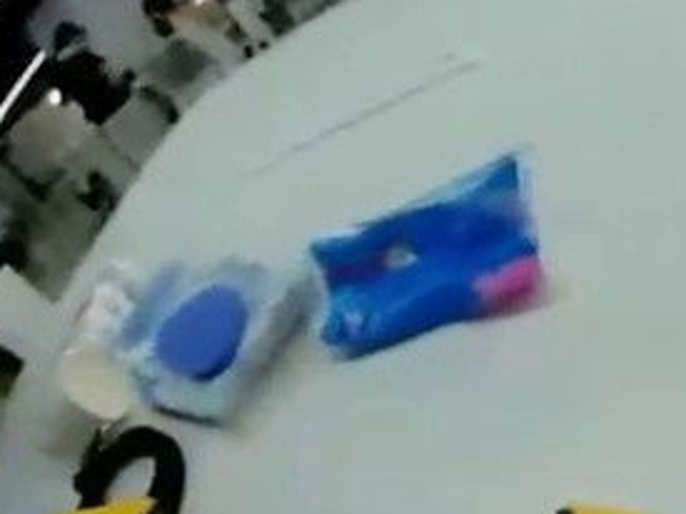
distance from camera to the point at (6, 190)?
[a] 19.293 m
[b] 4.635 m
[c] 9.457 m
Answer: b
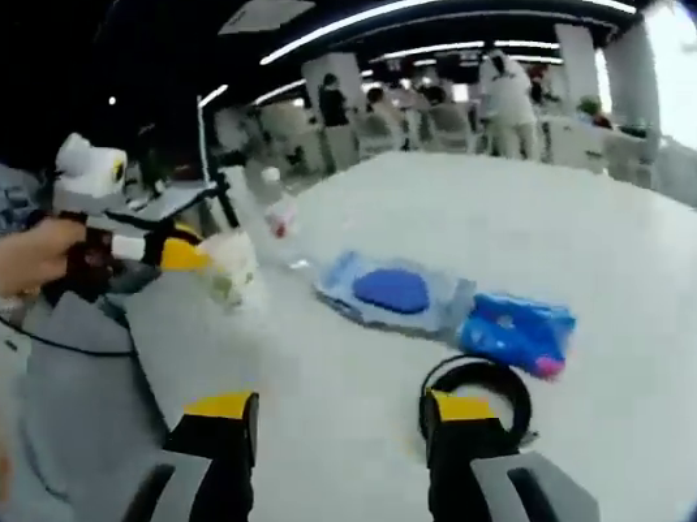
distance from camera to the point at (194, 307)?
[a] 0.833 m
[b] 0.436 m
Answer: b
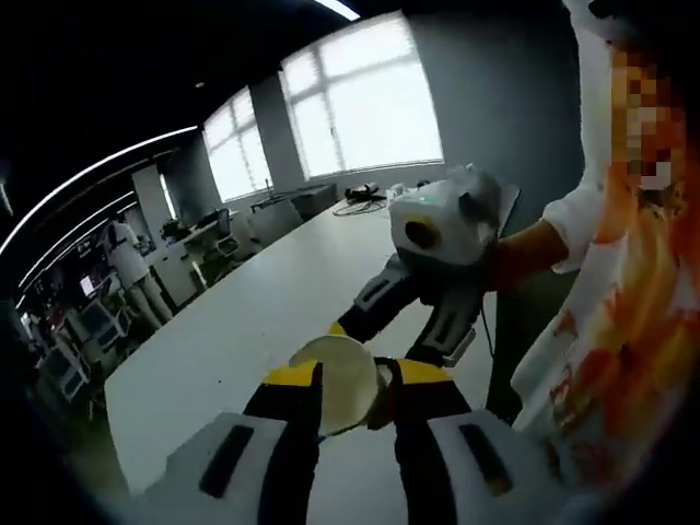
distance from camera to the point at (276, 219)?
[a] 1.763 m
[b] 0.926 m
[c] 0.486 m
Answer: a
